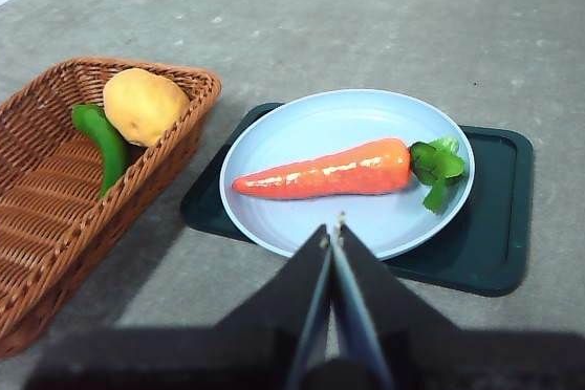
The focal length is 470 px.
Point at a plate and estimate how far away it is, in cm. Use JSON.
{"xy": [304, 120], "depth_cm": 43.0}
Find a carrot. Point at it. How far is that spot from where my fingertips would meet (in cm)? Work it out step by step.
Where the fingertips would meet: pixel (336, 258), depth ~ 12.3 cm
Carrot: pixel (334, 179), depth ~ 35.2 cm
Ahead = object depth - fingertip depth = 35.2 - 12.3 = 22.9 cm
Right of the fingertips ~ 0.1 cm
Down from the fingertips ~ -0.4 cm
Total distance = sqrt(ahead**2 + right**2 + down**2) = sqrt(22.9**2 + 0.1**2 + (-0.4)**2) = 22.9 cm
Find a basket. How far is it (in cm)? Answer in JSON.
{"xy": [51, 211], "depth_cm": 39.6}
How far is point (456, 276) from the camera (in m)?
0.31
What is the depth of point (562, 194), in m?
0.36
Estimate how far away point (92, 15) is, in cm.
71.9
